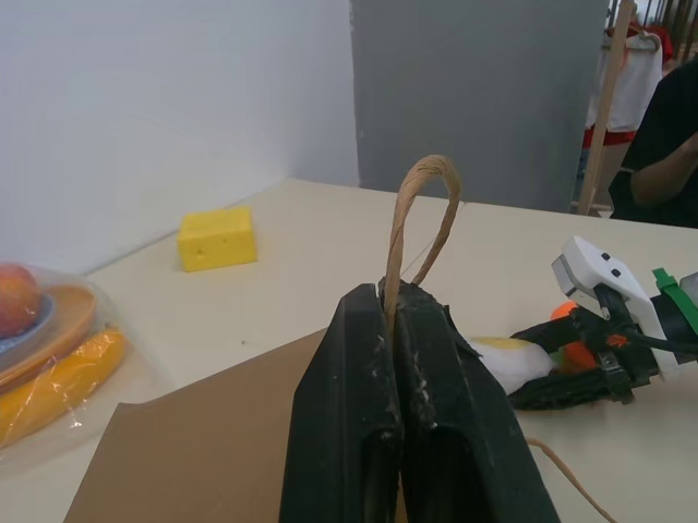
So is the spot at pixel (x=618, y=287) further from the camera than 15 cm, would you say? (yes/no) yes
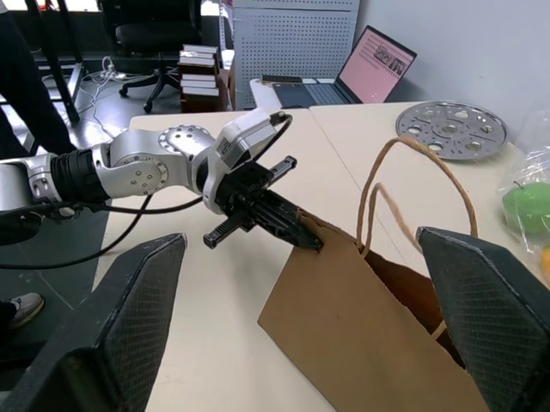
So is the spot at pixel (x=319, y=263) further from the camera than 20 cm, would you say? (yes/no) yes
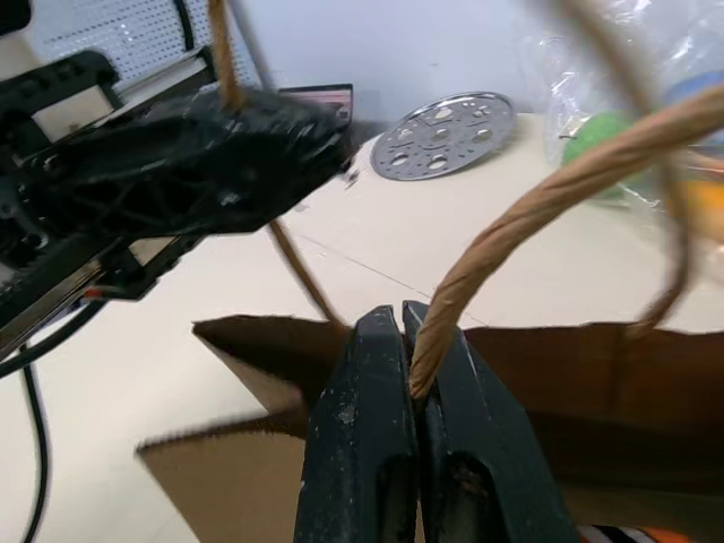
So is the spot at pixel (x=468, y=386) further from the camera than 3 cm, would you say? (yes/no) yes
